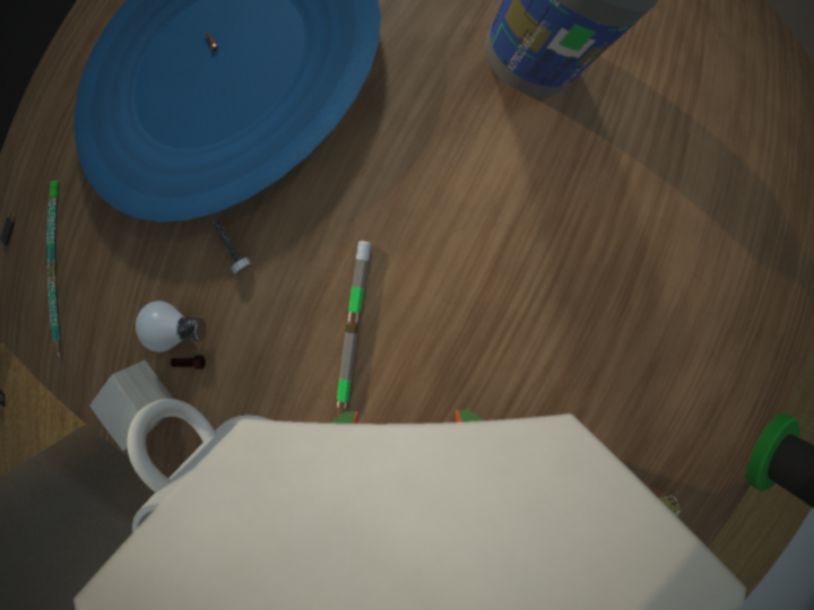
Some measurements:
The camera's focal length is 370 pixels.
Lining my fingers up with the plate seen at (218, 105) takes a sideways move of 0.117 meters left.
From the fingertips, the distance to the block comes to 0.170 meters.
Aligning the TCP with the bolt seen at (189, 362) requires a shift to the left.
Given the bulb and the bolt seen at (211, 42), the closer one to the gripper is the bulb.
